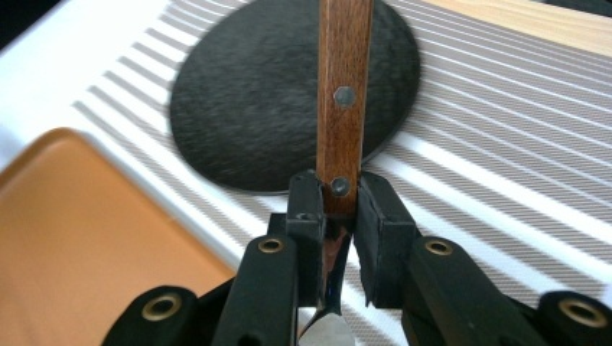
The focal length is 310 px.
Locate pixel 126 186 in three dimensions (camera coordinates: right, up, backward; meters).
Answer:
(-0.149, -0.011, -0.260)

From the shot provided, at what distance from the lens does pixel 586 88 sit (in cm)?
21.4

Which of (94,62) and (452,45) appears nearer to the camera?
(452,45)

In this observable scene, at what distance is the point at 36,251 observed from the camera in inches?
10.00

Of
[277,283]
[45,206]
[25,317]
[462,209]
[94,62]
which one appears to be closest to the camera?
[277,283]

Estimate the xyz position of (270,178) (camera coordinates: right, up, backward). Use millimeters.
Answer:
(-24, -3, -217)

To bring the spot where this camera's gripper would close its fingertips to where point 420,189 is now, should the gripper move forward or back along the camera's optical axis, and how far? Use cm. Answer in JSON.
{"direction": "forward", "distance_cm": 9.8}

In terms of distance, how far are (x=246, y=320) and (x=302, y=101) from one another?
0.219m

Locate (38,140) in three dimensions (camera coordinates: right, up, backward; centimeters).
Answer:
(-25.4, 3.2, -29.6)

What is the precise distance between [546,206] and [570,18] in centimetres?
17.0

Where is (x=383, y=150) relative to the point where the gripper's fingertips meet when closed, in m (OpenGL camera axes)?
(0.048, 0.025, -0.116)

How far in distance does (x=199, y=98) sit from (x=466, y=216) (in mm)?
225

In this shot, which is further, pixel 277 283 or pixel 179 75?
pixel 179 75

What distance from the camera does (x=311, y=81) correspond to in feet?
0.849

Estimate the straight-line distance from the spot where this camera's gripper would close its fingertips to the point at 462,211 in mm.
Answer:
127

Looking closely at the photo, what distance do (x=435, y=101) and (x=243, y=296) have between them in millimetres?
226

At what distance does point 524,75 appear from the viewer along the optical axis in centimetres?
22.9

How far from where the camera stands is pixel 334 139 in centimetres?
8.6

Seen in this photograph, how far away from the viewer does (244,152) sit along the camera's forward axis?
0.780 feet

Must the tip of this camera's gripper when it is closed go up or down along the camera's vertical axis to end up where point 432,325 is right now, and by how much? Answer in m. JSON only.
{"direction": "down", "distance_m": 0.022}

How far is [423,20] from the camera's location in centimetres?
27.3

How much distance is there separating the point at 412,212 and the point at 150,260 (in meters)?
0.187

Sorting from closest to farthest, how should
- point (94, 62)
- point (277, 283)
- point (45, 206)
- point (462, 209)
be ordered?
point (277, 283) → point (462, 209) → point (45, 206) → point (94, 62)

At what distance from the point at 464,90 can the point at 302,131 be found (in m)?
0.126

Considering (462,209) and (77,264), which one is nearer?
(462,209)

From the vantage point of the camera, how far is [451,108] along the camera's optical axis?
0.757 feet

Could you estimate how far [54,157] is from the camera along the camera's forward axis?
296 mm
